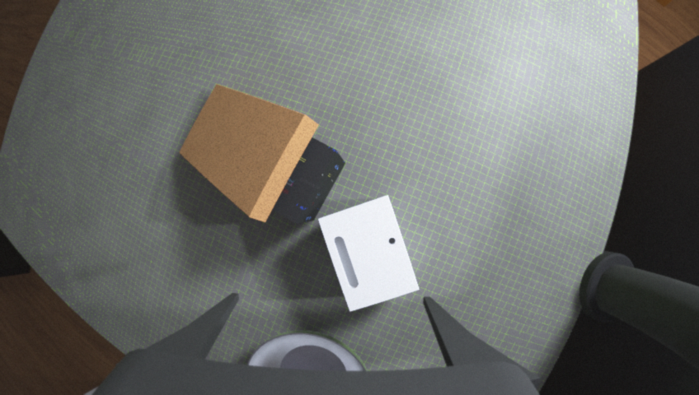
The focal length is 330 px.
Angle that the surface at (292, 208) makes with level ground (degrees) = 0 degrees
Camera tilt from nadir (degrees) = 6 degrees
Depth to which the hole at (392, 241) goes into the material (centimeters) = 1 centimeter
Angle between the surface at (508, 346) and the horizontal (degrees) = 0 degrees
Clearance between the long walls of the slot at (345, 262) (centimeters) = 1 centimeter
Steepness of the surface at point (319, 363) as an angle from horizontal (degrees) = 0 degrees
